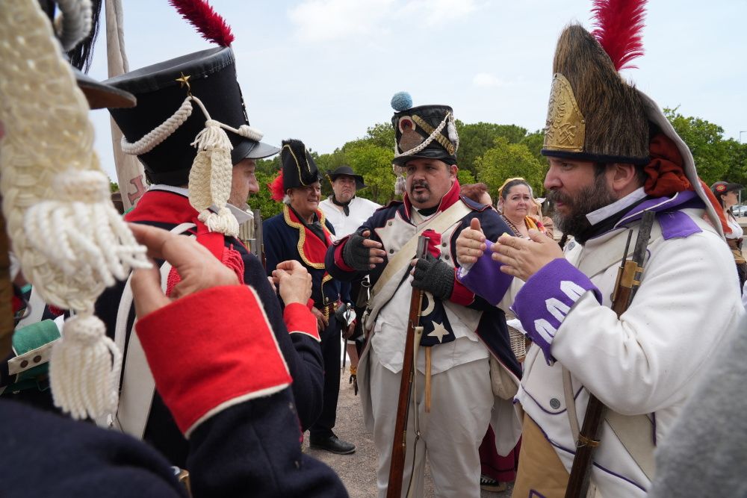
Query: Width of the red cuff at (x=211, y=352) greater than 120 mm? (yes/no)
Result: Yes
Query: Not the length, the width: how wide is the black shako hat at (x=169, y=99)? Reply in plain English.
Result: The black shako hat at (x=169, y=99) measures 234 mm across.
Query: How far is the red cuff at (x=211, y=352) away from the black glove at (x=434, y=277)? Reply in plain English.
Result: Going straight from the red cuff at (x=211, y=352) to the black glove at (x=434, y=277) covers 1018 mm.
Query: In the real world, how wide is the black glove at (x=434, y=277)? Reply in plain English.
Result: The breadth of the black glove at (x=434, y=277) is about 99 mm.
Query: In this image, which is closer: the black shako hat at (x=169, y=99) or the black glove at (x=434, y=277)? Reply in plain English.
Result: In the depth comparison of the black shako hat at (x=169, y=99) and the black glove at (x=434, y=277), the closer one is the black shako hat.
